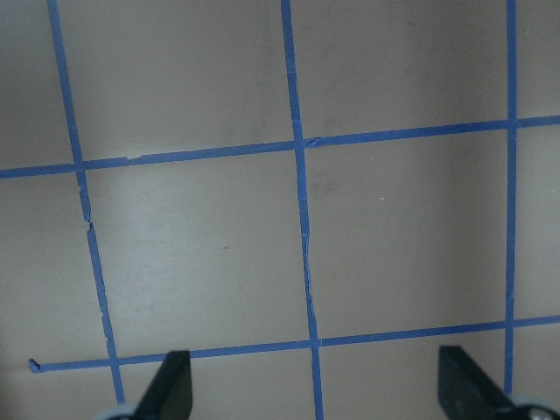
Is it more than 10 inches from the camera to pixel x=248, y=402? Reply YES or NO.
YES.

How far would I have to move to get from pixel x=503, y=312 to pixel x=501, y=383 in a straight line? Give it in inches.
Approximately 3.7 inches.

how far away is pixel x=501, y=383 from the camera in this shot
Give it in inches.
Approximately 19.9 inches.

